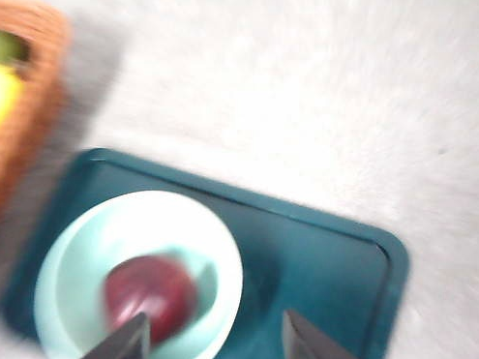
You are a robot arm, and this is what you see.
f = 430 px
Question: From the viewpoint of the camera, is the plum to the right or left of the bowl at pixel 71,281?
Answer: right

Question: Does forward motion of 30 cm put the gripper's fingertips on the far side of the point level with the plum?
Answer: yes

